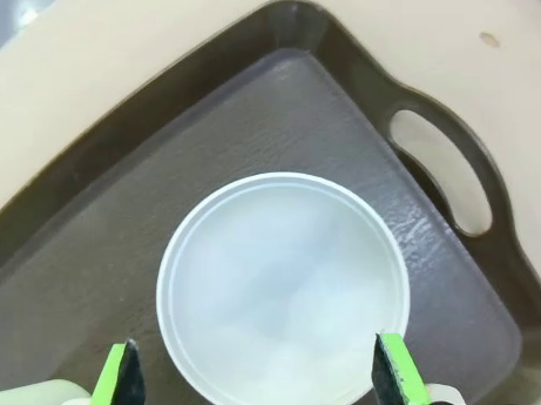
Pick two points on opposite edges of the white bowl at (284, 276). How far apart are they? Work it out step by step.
Physical size ≈ 11.4 cm
Opposite edges: (216, 404), (345, 189)
Apparent size = √((345 - 216)² + (404 - 189)²) = 251 px
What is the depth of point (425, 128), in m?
0.25
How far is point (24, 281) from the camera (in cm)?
25.1
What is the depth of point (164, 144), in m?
0.26
